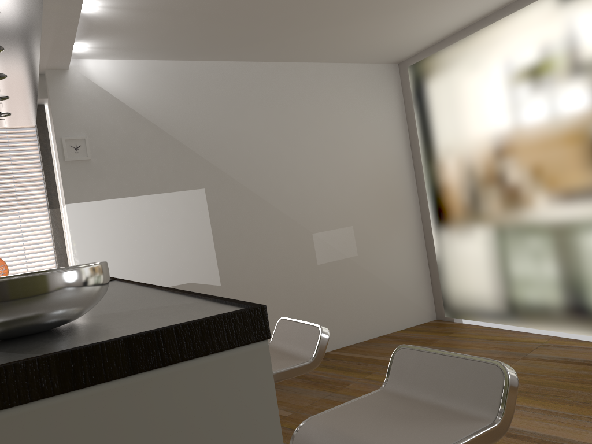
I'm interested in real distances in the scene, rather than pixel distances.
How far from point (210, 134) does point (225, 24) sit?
100 centimetres

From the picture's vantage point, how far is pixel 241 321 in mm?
786

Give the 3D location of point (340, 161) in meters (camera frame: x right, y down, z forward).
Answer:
(0.43, -0.60, 5.03)

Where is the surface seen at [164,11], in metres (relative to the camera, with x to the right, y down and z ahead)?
(-0.86, -1.39, 3.37)

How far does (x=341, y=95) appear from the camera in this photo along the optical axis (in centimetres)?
509

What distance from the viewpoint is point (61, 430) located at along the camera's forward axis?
2.18 ft

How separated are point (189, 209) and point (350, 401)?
3119 mm

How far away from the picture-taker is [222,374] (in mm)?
769

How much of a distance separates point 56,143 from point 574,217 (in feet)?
13.0

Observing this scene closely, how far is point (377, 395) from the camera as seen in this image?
56.6 inches

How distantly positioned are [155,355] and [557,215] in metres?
4.03

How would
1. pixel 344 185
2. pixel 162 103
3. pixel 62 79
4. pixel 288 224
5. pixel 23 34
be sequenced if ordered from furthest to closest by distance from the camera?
pixel 344 185
pixel 288 224
pixel 162 103
pixel 62 79
pixel 23 34

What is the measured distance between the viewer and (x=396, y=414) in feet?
4.22

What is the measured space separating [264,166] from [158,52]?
1300 mm

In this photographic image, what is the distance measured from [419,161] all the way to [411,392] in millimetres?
4237

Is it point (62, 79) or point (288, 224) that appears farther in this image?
point (288, 224)

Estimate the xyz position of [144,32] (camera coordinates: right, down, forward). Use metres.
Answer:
(-1.08, -1.35, 3.67)

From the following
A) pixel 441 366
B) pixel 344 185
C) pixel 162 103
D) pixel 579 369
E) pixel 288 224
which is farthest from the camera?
pixel 344 185

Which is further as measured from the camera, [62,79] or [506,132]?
[506,132]

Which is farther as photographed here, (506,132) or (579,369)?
(506,132)

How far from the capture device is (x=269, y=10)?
360 cm

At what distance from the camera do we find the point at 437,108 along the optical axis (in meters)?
5.02

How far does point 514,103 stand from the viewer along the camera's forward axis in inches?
167
